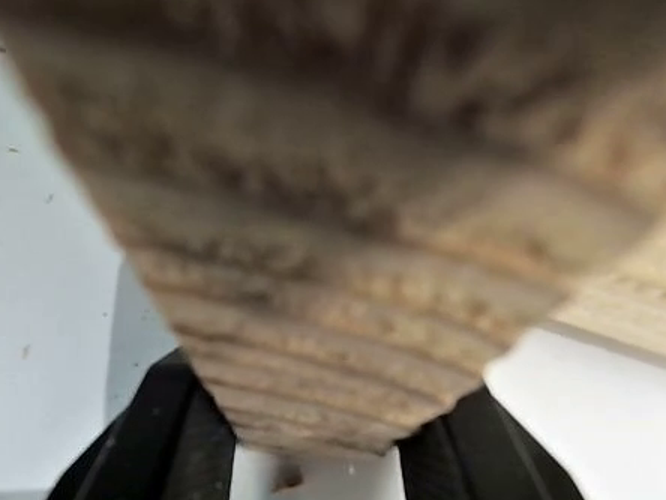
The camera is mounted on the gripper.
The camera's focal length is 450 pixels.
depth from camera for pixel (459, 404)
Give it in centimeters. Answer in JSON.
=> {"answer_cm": 6.4}
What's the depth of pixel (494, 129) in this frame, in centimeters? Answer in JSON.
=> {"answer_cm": 4.2}
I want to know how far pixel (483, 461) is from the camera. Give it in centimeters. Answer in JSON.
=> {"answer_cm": 5.8}
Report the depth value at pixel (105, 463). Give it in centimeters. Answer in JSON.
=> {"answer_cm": 5.7}
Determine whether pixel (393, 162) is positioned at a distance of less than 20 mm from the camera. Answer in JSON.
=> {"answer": false}
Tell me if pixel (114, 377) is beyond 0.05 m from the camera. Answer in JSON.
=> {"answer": true}
